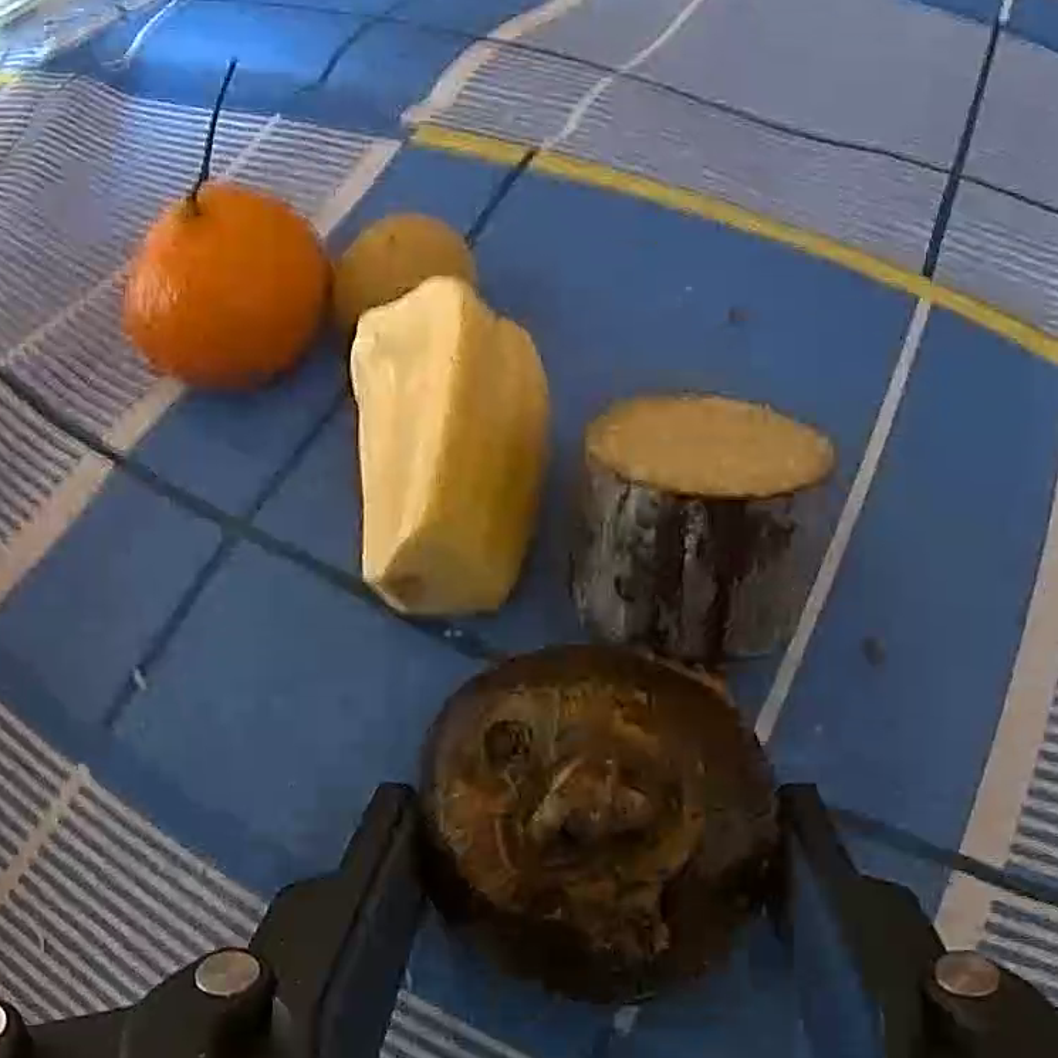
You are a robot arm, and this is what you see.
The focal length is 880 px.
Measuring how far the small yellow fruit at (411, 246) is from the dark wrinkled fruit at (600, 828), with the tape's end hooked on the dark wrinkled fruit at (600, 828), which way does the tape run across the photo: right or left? left
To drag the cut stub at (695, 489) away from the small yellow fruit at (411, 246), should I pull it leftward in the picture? no
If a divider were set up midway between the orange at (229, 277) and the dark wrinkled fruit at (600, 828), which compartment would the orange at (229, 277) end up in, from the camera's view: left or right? left
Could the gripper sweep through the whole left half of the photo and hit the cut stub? no
